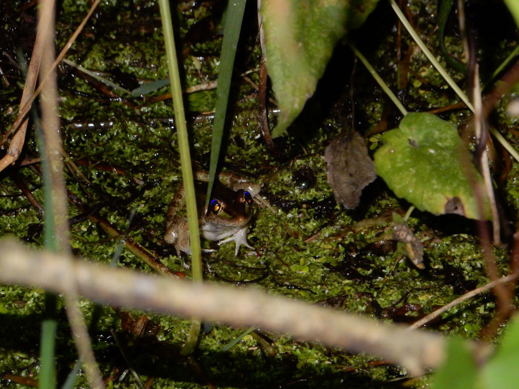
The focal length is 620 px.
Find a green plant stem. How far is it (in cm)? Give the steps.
Pixel: (379, 79)
Edges: (349, 42), (406, 114)
Size in pixels = √((406 - 349)² + (114 - 42)²) = 92 px
Physical size ≈ 4.0 cm
Distance from the camera = focal length × physical size / size in pixels = 620 × 4.0 / 92 = 27.0 cm
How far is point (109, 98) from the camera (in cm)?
34.5
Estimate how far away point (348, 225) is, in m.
0.31
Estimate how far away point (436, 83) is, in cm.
33.9
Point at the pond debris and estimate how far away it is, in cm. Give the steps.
Pixel: (348, 168)
Edges: (348, 133), (350, 209)
Size in pixels = √((350 - 348)² + (209 - 133)²) = 76 px
Physical size ≈ 3.3 cm
Distance from the camera = focal length × physical size / size in pixels = 620 × 3.3 / 76 = 26.9 cm
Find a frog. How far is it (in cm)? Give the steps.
Pixel: (217, 213)
Edges: (164, 237), (260, 189)
Size in pixels = √((260 - 164)² + (237 - 189)²) = 107 px
Physical size ≈ 5.7 cm
Distance from the camera = focal length × physical size / size in pixels = 620 × 5.7 / 107 = 33.0 cm
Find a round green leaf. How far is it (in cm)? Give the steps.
Pixel: (430, 167)
Edges: (390, 130), (489, 218)
Size in pixels = √((489 - 390)² + (218 - 130)²) = 132 px
Physical size ≈ 5.0 cm
Distance from the camera = focal length × physical size / size in pixels = 620 × 5.0 / 132 = 23.5 cm
